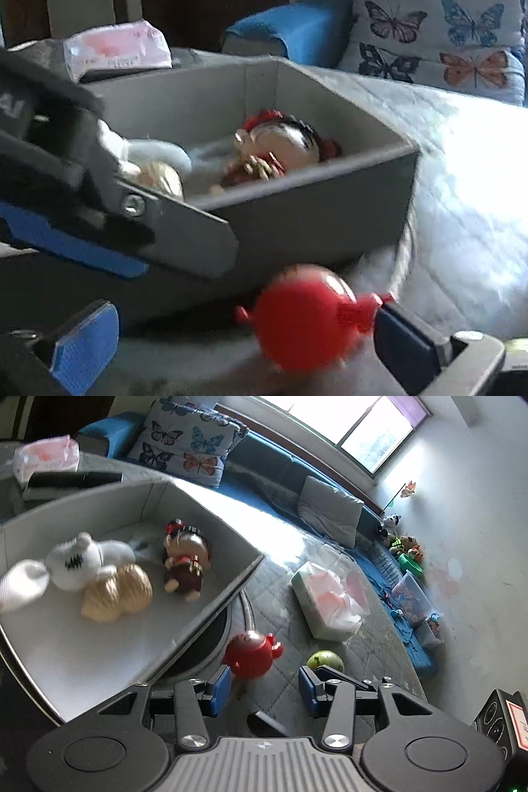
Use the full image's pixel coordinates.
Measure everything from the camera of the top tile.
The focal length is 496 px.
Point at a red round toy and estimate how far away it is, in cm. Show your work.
Pixel: (309, 321)
Edges: (262, 356), (350, 287)
Size in the image = √((350 − 262)² + (356 − 287)²) = 112 px
Actual size ≈ 5.0 cm
Depth = focal length × actual size ÷ size in the image = 496 × 5.0 ÷ 112 = 22.1 cm
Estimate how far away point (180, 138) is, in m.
0.425
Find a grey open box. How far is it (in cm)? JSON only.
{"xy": [313, 194], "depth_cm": 25.9}
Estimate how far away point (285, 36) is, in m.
1.317
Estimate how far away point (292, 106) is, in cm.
41.7
